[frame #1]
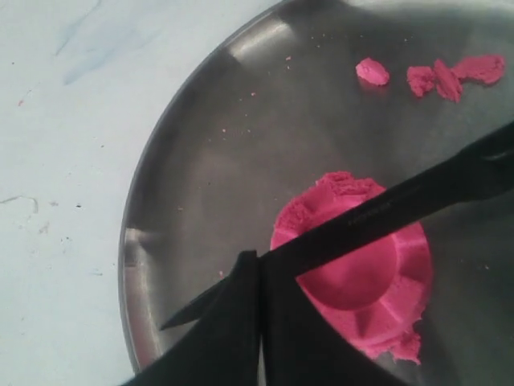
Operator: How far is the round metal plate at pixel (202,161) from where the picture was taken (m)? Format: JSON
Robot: {"estimate_m": 0.216}
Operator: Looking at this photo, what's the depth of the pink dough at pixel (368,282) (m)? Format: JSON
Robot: {"estimate_m": 0.144}
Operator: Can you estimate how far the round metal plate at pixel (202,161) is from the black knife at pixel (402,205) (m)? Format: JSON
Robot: {"estimate_m": 0.126}
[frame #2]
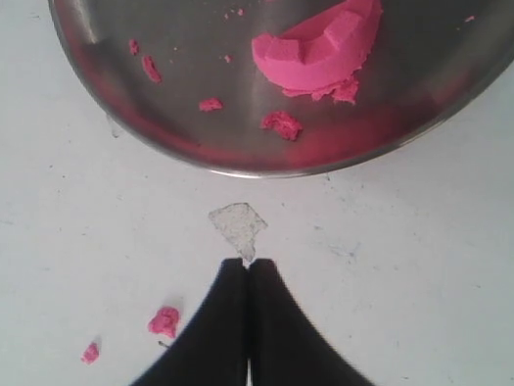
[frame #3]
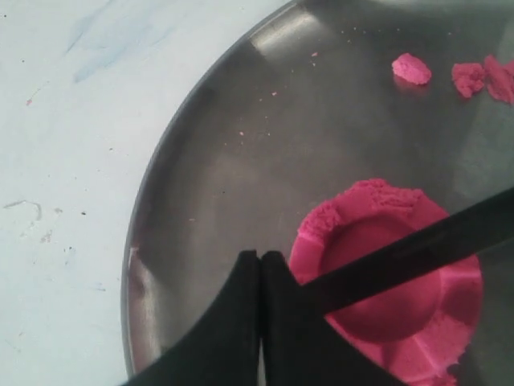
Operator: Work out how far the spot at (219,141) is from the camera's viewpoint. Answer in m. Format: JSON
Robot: {"estimate_m": 0.198}
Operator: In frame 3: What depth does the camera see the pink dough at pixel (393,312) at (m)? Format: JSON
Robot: {"estimate_m": 0.124}
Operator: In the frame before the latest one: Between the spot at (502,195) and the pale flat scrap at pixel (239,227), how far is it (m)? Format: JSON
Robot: {"estimate_m": 0.119}
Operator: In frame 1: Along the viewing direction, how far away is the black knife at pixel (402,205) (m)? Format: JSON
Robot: {"estimate_m": 0.114}
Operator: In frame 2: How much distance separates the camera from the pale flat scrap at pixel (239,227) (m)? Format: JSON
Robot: {"estimate_m": 0.243}
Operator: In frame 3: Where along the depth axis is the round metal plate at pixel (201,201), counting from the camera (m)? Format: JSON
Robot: {"estimate_m": 0.192}
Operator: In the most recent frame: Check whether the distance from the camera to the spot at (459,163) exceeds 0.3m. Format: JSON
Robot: {"estimate": false}
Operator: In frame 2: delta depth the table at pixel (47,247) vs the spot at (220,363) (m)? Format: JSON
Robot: {"estimate_m": 0.196}
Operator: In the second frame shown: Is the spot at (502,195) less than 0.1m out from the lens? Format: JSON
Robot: {"estimate": false}
